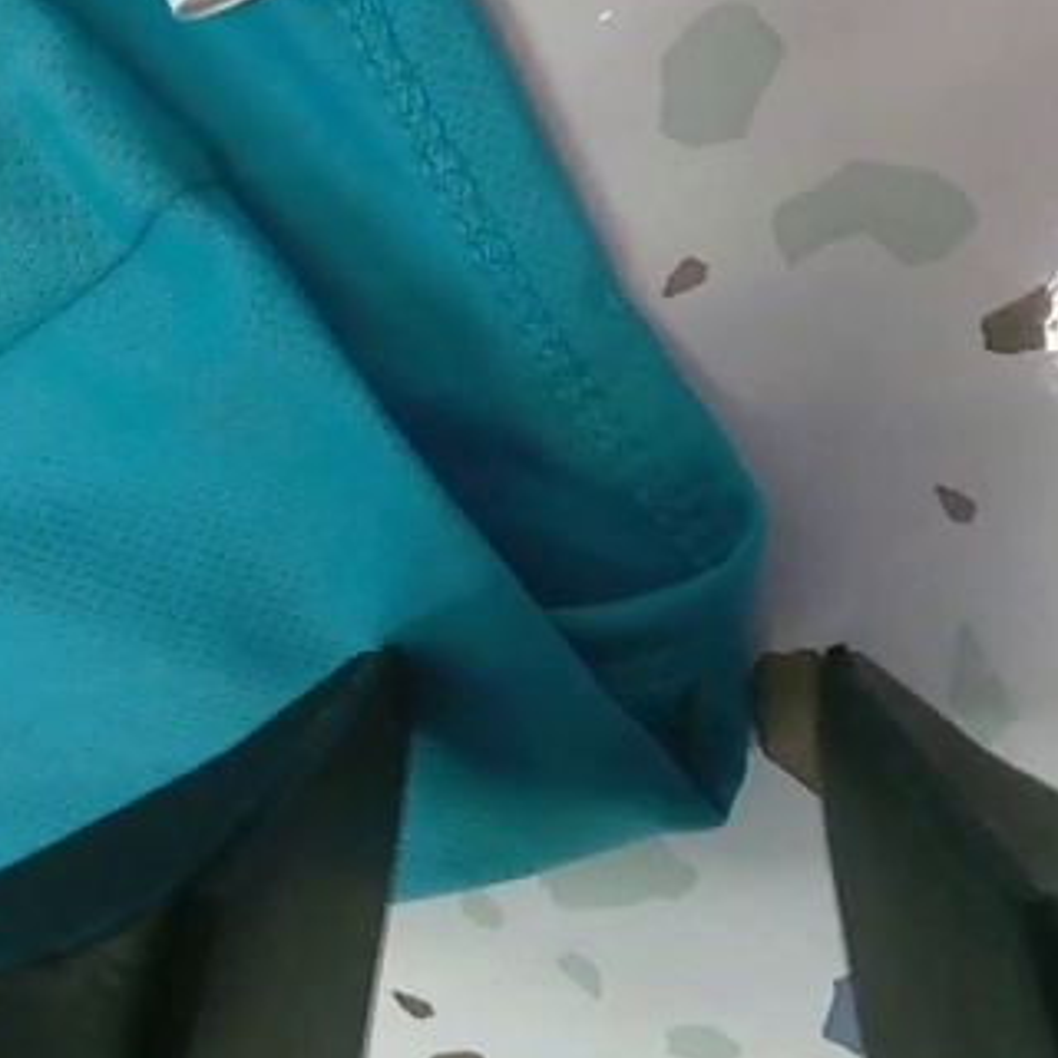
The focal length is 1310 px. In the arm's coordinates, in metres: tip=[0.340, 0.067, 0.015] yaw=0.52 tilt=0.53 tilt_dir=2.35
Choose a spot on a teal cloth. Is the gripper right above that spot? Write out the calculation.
Teal cloth: pixel (47, 368)
Going straight down, the gripper lands at: (609, 685)
Offset right in the picture ≈ -0.061 m
Offset up in the picture ≈ 0.037 m
Picture right, in the arm's axes = (cos(yaw), sin(yaw)) = (cos(0.52), sin(0.52)) = (0.868, 0.497)
Picture up, in the arm's axes = (-sin(yaw), cos(yaw)) = (-0.497, 0.868)
Move = offset right × picture right + offset up × picture up = -0.061 × (0.868, 0.497) + 0.037 × (-0.497, 0.868) = (-0.071, 0.002) m
Goal = tip + move = (0.340, 0.067) + (-0.071, 0.002) = (0.269, 0.069) m
Distance to move = √((-0.071)² + 0.002²) = 0.071 m
Lined up (within 0.02 m)? 0.071 ≥ 0.02, so no
